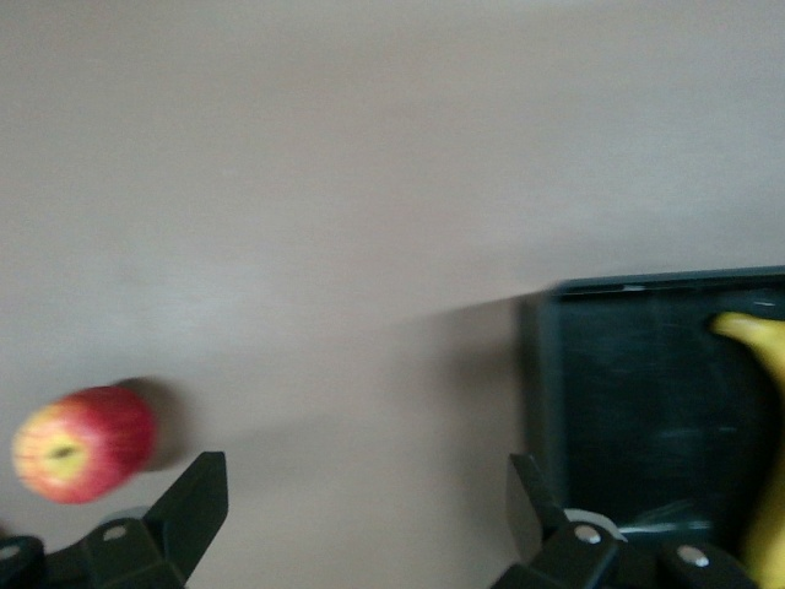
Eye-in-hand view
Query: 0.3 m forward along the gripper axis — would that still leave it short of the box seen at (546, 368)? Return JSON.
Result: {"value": false}
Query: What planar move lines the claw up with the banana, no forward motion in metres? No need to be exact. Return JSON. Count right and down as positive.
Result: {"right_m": 0.26, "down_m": -0.01}
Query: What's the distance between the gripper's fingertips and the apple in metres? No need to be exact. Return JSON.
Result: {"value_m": 0.22}
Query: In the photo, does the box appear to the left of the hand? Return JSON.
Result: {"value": false}
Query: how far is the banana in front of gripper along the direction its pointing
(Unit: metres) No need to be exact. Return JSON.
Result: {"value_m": 0.16}
